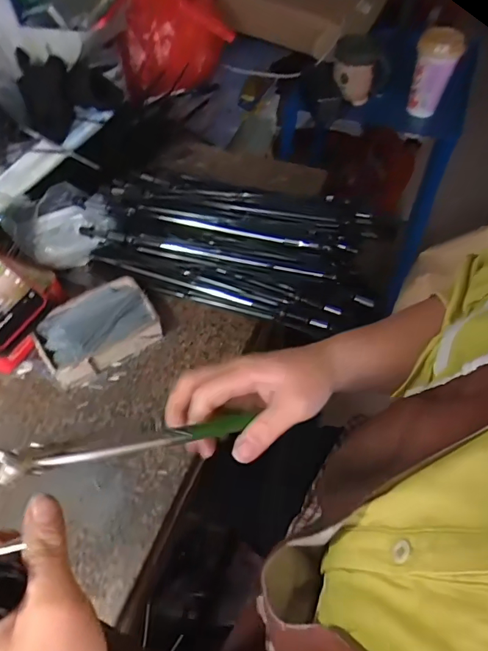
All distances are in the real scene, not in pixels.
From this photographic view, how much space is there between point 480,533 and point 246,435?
144 millimetres

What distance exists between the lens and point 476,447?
24.0cm

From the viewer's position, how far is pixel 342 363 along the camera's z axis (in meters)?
0.332

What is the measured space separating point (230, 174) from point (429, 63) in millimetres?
461

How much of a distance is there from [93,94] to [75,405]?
46.1 centimetres

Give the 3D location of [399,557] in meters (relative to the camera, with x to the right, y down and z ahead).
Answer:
(0.082, 0.123, 0.238)

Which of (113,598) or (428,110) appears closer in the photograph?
(113,598)

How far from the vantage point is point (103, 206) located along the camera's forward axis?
597 mm

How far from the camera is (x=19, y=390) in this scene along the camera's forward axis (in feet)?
1.652

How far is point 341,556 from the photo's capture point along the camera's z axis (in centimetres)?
27.3

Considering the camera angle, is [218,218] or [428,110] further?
[428,110]

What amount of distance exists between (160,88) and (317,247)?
25.01 inches

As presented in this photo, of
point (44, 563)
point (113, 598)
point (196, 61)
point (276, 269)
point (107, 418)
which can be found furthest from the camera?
point (196, 61)

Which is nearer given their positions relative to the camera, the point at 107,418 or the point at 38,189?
the point at 107,418

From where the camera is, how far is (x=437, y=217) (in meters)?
1.522

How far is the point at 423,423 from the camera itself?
10.53 inches

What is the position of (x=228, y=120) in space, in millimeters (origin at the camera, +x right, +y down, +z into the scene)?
(-31, -403, 890)

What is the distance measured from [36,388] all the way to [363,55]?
93.4cm

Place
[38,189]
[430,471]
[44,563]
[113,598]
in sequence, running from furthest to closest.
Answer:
[38,189] > [113,598] > [430,471] > [44,563]

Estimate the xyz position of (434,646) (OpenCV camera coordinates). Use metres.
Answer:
(0.086, 0.144, 0.203)

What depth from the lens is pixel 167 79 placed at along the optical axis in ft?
3.012

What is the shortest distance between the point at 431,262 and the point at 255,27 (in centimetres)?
78.4

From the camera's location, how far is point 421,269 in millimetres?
1336
